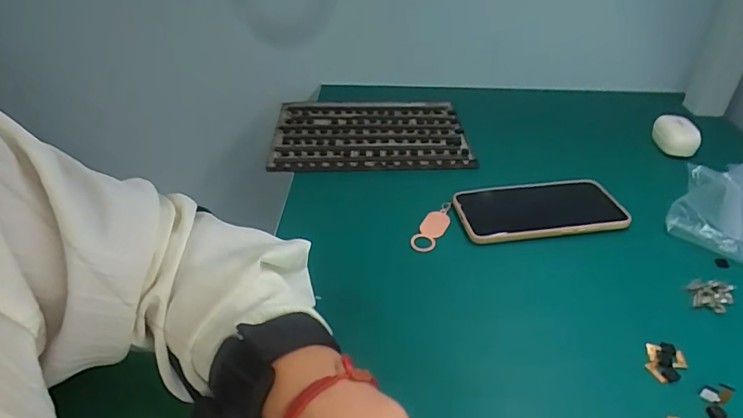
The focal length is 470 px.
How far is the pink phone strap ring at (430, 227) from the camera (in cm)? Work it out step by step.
Edges: (450, 201), (417, 251)
Actual size ≈ 5.9 cm
Apparent size = sqrt((450 - 417)^2 + (251 - 201)^2) = 60 px
Depth = focal length * actual size / apparent size = 470 * 5.9 / 60 = 46.2 cm
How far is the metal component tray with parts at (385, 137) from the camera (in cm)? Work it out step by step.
Edges: (272, 140), (465, 137)
Actual size ≈ 24.9 cm
Apparent size = sqrt((465 - 272)^2 + (140 - 137)^2) = 193 px
Depth = focal length * actual size / apparent size = 470 * 24.9 / 193 = 60.6 cm
